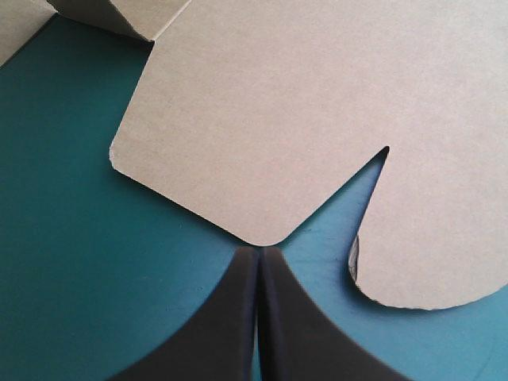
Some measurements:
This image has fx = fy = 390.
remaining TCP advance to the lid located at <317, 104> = 16.1 cm
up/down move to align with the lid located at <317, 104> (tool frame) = up: 2.2 cm
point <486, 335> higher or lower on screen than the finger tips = lower
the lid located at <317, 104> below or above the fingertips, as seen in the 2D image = above
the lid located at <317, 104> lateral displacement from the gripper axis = right: 4.2 cm
